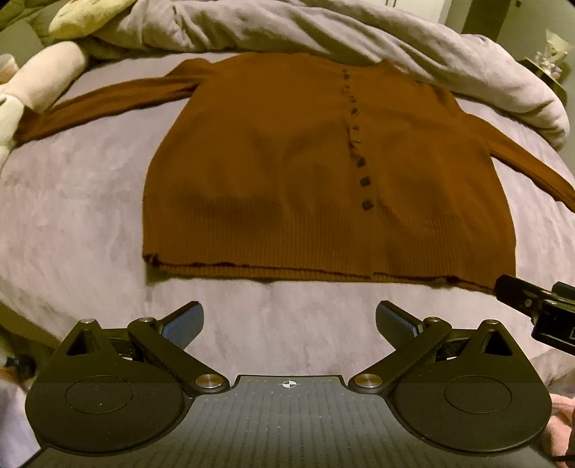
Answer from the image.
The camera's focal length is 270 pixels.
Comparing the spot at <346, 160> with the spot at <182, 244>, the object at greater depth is the spot at <346, 160>.
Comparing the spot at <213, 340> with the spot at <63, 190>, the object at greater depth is the spot at <63, 190>.
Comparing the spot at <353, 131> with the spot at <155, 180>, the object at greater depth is the spot at <353, 131>.
